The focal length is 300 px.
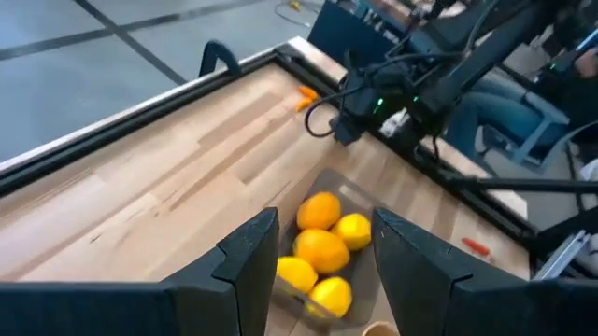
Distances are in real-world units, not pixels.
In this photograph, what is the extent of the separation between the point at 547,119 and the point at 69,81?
8.612 ft

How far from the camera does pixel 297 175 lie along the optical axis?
1.781ft

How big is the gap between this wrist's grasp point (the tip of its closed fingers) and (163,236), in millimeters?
343

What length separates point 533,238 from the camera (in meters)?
0.65

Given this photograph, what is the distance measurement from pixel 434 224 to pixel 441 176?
0.13m

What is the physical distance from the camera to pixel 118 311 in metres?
0.04

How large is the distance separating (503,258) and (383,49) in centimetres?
122.4

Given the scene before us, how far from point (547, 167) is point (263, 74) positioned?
2.00 meters

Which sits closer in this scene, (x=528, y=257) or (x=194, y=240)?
(x=194, y=240)

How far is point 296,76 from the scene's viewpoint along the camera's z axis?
2.380 feet

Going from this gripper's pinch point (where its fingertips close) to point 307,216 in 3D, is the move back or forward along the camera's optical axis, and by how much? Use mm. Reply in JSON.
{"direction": "forward", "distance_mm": 329}

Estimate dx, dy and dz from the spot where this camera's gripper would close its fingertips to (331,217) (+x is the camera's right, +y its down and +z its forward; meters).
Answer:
(0.035, 0.049, 0.337)

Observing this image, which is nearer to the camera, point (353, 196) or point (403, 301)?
point (403, 301)

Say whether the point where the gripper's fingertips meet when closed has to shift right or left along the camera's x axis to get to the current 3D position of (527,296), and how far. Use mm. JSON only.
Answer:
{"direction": "right", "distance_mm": 22}

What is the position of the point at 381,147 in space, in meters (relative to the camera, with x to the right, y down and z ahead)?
(0.185, -0.054, 0.692)

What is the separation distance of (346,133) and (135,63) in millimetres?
1788

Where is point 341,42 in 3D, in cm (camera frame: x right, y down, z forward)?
(22.1, -69.7, 163.8)

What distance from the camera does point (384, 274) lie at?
3.65 inches

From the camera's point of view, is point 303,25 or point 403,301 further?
point 303,25

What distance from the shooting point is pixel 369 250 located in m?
0.50

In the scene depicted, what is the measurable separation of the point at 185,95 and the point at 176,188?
19.2 cm

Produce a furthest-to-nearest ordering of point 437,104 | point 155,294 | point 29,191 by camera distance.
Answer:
point 437,104
point 29,191
point 155,294

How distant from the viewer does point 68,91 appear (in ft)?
5.03

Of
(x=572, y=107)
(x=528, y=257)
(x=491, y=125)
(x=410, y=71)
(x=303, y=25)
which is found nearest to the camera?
(x=410, y=71)

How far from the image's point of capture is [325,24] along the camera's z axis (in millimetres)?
1635

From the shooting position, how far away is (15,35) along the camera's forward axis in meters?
1.62

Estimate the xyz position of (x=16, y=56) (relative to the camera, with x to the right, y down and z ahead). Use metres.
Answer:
(-1.464, -0.588, 1.545)
